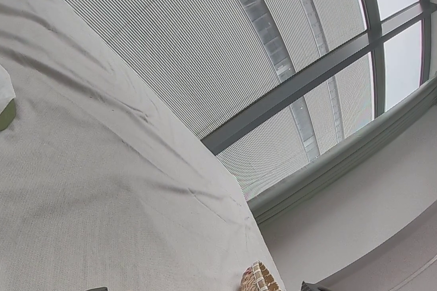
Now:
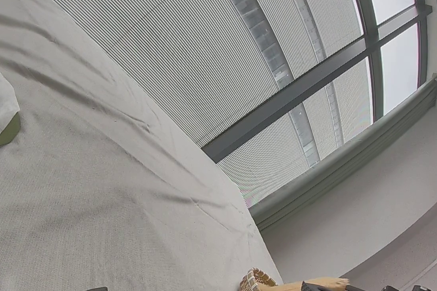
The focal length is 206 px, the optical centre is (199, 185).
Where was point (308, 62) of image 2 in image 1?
[310, 57]
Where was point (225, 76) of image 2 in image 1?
[226, 67]
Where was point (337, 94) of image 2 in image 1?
[339, 89]
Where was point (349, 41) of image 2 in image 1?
[352, 36]
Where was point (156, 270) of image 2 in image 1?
[151, 259]
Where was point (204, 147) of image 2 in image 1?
[203, 139]
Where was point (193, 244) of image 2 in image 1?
[190, 234]
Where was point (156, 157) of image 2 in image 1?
[154, 147]
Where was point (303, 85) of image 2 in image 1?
[304, 79]
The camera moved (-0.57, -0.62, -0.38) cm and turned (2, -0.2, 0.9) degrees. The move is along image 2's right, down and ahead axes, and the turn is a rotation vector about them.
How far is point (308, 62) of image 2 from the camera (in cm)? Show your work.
In image 1: (310, 57)
Lens distortion: too large to triangulate
Estimated depth ≈ 121.3 cm
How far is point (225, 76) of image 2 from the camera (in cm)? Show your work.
In image 1: (226, 67)
Lens distortion: too large to triangulate
Estimated depth ≈ 115.8 cm
